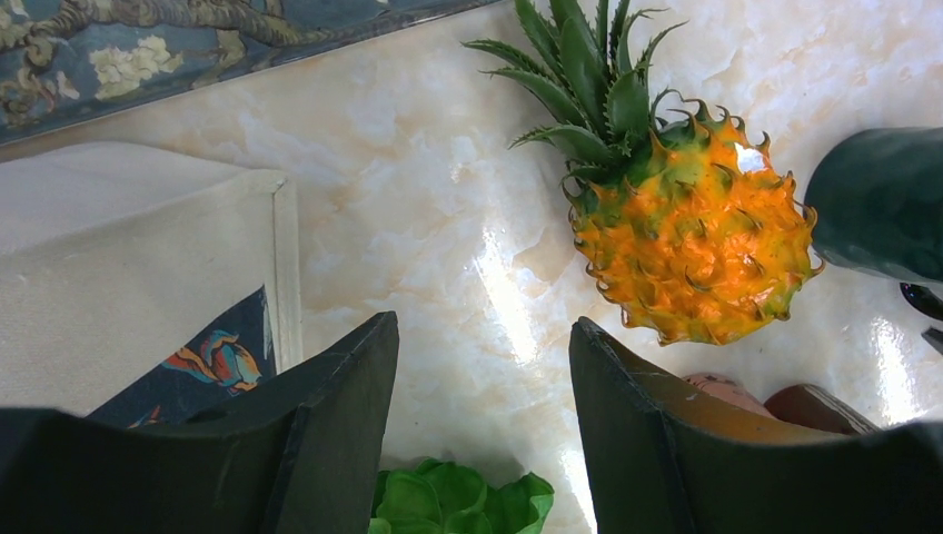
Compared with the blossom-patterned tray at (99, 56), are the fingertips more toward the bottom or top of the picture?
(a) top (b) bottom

(b)

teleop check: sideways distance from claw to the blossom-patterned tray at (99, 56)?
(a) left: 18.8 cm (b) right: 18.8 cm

(a)

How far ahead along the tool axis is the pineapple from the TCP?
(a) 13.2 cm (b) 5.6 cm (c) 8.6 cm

(b)

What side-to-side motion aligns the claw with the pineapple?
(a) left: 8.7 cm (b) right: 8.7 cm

(b)

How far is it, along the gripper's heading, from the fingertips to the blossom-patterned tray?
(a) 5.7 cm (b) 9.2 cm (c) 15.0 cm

(c)

